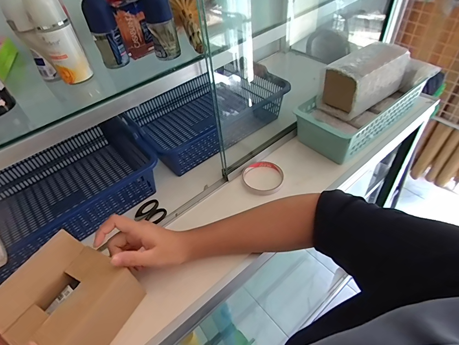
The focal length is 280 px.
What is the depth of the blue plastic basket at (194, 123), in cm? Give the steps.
Edge pixels: (158, 158), (288, 82)
Real span ~ 36.4 cm
Apparent span = sqrt((288 - 158)**2 + (158 - 82)**2) = 151 px
Depth = focal length * real span / apparent span = 280 * 36.4 / 151 = 67.5 cm
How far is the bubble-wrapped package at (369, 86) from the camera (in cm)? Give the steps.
Edge pixels: (318, 106), (409, 51)
Real span ~ 22.2 cm
Apparent span = sqrt((409 - 318)**2 + (106 - 51)**2) = 106 px
Depth = focal length * real span / apparent span = 280 * 22.2 / 106 = 58.6 cm
